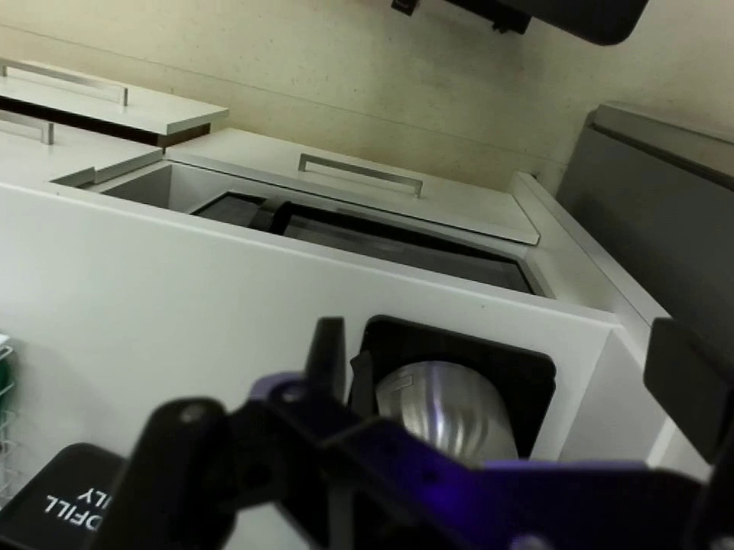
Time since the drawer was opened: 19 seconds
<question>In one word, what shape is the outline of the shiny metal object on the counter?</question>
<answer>Rounded</answer>
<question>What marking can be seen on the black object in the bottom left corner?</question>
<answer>It has white capital lettering on it, which appears upside down.</answer>
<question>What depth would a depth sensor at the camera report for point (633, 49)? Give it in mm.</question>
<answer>About 1316 mm.</answer>
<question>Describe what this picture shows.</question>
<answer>A gripper is held above a white counter with a shiny metal object on a black tray, next to an open drawer and pale cabinets with metal handles.</answer>
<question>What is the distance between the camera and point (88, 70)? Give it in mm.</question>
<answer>About 1454 mm.</answer>
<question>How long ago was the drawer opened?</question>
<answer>The drawer was opened 19 seconds ago.</answer>
